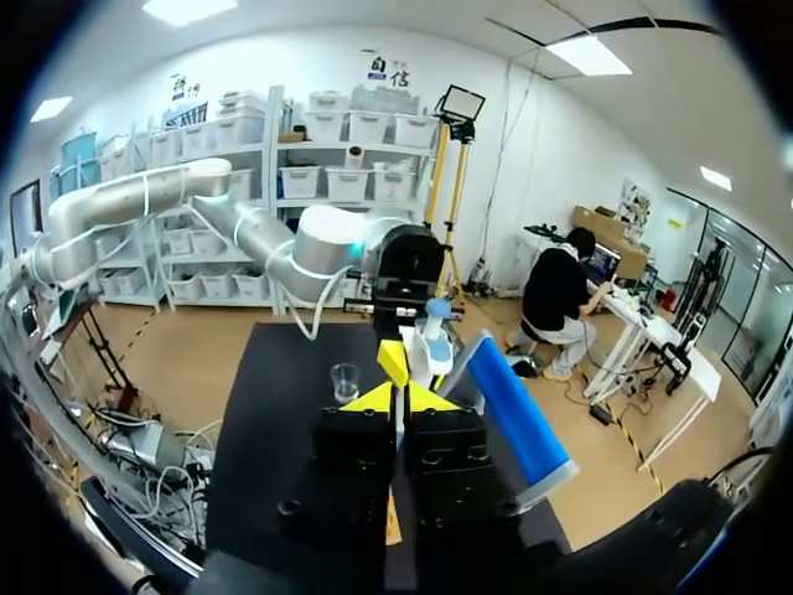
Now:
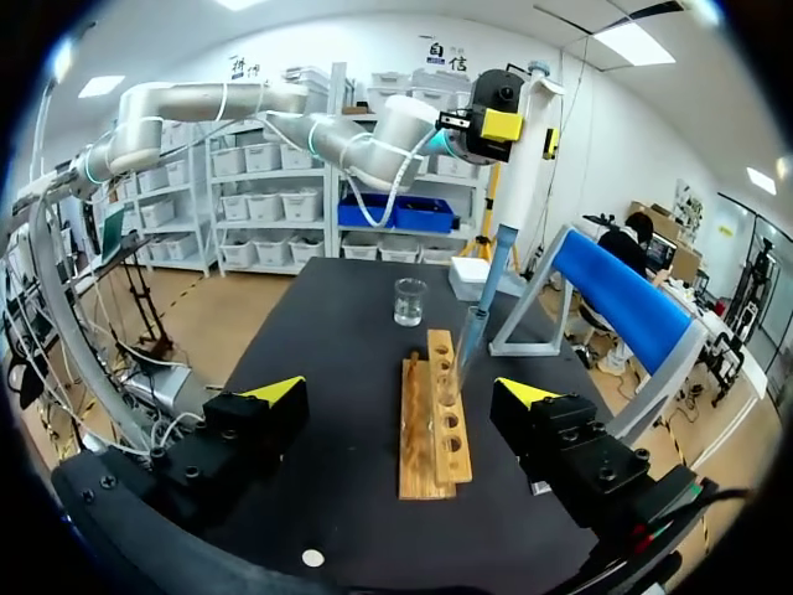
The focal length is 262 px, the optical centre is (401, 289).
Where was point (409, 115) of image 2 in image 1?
[327, 242]
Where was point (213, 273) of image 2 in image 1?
[164, 307]
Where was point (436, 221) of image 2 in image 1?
hidden
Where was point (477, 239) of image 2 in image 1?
hidden
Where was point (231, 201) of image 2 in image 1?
[174, 235]
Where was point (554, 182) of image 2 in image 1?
[495, 196]
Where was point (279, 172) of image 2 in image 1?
hidden
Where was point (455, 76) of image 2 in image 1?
[396, 92]
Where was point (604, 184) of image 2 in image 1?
[546, 192]
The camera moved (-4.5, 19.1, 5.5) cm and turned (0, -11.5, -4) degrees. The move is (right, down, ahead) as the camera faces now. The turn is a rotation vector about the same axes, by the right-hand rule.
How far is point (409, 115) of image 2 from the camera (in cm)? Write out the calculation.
Same point in image 1: (327, 242)
Lens distortion: too large to triangulate
Estimated depth: about 34.5 cm
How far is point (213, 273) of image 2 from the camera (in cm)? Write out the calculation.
Same point in image 1: (164, 307)
Lens distortion: too large to triangulate
Estimated depth: about 217.5 cm
